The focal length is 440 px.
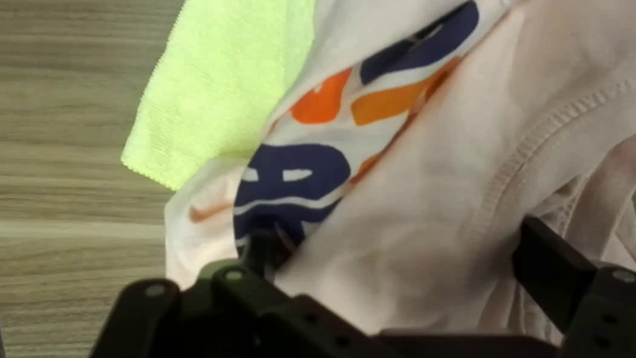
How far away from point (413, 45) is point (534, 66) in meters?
0.040

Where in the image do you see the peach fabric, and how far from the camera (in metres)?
(424, 193), 0.147 metres

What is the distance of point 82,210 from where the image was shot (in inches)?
9.48

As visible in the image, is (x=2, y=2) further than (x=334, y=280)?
Yes

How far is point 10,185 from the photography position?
243mm

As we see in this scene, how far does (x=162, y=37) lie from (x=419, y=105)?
0.137 m

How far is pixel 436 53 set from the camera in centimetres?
13.2

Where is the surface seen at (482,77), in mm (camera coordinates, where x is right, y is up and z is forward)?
(52, 32, 140)

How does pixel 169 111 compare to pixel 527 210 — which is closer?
pixel 527 210

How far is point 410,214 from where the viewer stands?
148mm

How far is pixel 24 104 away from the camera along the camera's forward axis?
0.231m

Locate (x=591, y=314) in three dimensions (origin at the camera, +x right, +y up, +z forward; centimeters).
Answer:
(5.7, -2.8, 9.4)

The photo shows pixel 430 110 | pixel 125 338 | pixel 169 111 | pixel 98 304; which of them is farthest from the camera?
pixel 98 304

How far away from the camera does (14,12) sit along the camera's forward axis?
22.1cm

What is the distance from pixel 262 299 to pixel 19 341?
0.243 m

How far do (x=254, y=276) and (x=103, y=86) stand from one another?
0.523ft

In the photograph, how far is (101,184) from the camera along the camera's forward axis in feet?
0.773

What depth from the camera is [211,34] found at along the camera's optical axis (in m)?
0.201
